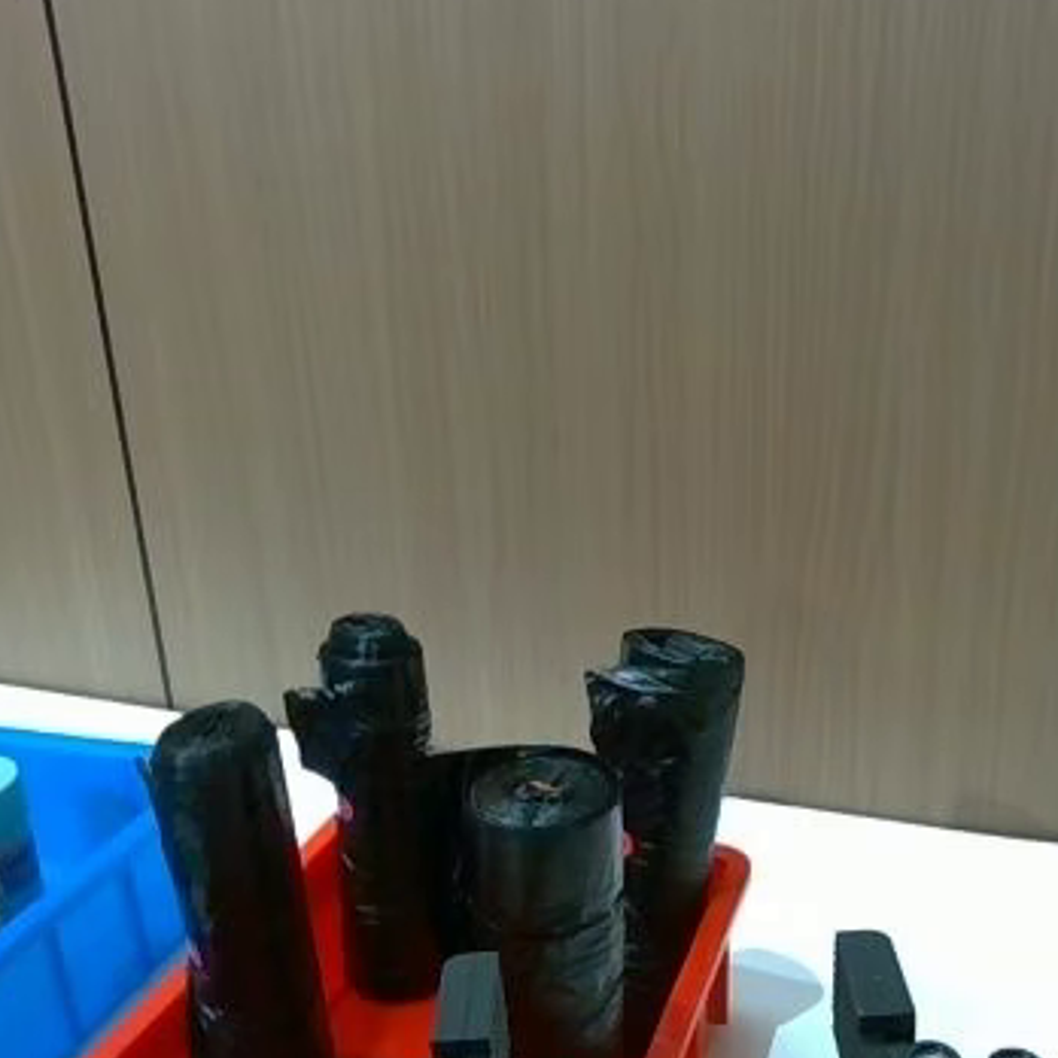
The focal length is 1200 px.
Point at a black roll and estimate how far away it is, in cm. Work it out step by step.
Location: (259, 1038)
Edges: (194, 946), (308, 930)
Size in the image = sqrt((308 - 194)^2 + (946 - 930)^2) = 115 px
True size: about 3.6 cm
Distance from the camera = focal length * true size / size in the image = 1200 * 3.6 / 115 = 37.6 cm
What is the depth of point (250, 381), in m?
0.664
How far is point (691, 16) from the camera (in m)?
0.528
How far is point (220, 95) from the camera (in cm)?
61.0
